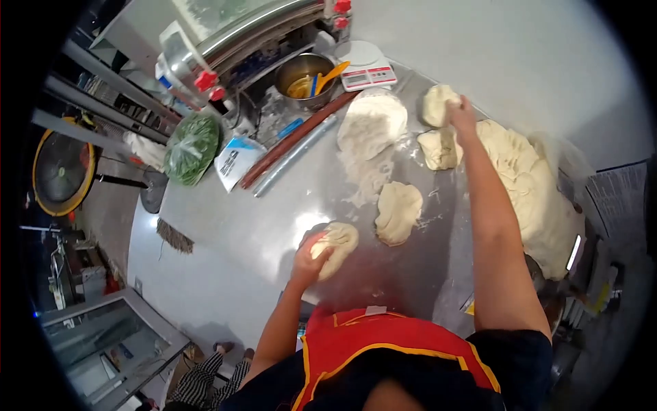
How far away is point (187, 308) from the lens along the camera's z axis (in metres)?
1.187

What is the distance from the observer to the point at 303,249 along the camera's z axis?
1.477 feet

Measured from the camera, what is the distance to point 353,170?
1.741 feet

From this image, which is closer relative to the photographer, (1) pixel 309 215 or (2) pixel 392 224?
(2) pixel 392 224

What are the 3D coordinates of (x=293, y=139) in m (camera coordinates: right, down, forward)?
(-0.126, -0.178, 0.514)

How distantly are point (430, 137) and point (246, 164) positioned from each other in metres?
0.491

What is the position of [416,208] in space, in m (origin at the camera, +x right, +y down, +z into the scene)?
(0.186, 0.001, 0.503)

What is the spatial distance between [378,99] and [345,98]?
0.298 ft

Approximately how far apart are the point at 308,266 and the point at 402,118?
42.3cm

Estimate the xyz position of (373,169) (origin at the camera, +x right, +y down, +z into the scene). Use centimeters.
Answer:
(8.2, -10.0, 53.4)

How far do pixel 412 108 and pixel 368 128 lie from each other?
0.184 meters

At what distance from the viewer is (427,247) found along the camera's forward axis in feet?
1.806

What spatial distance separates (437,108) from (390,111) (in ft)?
0.397

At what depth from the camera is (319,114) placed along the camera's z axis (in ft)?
1.677

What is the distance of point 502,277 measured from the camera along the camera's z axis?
0.214 meters

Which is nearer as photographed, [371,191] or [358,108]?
[358,108]

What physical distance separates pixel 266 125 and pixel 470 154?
51.6 cm

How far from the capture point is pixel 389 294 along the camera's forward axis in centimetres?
54.3

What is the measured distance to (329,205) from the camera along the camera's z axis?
1.757 ft

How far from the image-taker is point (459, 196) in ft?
1.824
